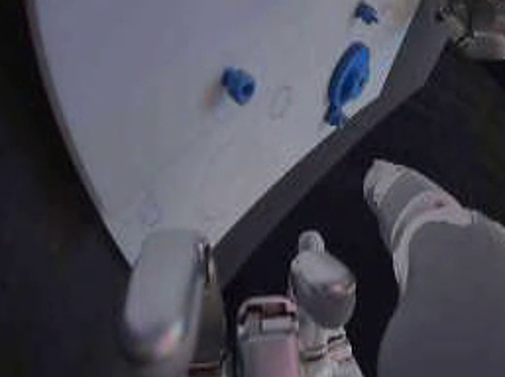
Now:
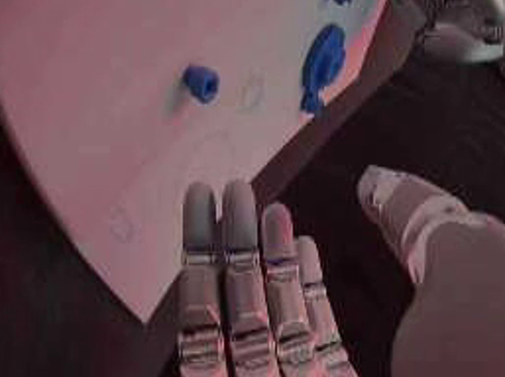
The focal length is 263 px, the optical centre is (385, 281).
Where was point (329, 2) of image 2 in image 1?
[358, 22]
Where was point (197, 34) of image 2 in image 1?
[237, 40]
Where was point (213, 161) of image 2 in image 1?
[241, 161]
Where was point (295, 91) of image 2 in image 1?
[321, 103]
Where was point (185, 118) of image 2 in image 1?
[219, 117]
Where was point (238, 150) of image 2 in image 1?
[265, 153]
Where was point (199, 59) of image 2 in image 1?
[236, 63]
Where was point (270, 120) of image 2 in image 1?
[296, 128]
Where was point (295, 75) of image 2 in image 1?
[322, 88]
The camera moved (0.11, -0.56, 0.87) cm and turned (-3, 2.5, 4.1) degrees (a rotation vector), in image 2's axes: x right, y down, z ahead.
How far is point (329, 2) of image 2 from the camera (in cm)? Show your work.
Match in image 1: (358, 22)
Lens distortion: too large to triangulate
Depth by eye ≈ 17.7 cm
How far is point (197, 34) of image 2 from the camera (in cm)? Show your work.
Match in image 1: (237, 40)
Lens distortion: too large to triangulate
Depth by eye ≈ 8.3 cm
